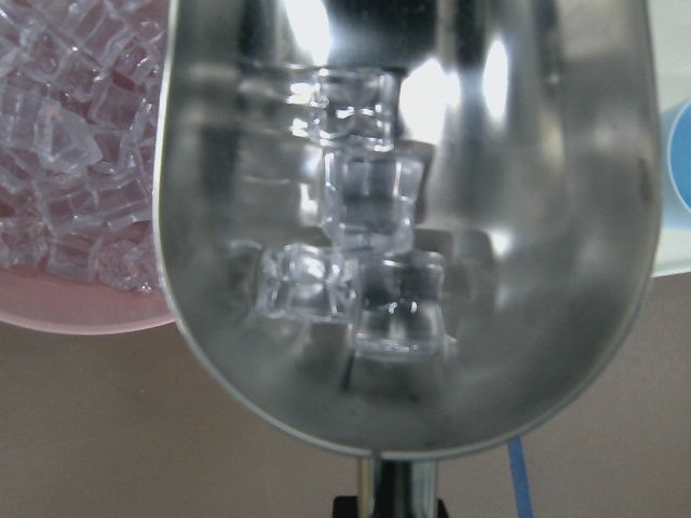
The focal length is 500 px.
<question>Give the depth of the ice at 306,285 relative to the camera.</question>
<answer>110 mm</answer>
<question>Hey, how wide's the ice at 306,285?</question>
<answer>21 mm</answer>
